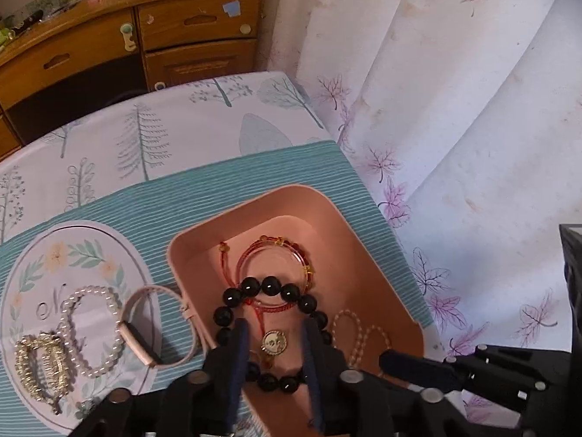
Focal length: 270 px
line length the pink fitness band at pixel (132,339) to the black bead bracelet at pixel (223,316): 7 cm
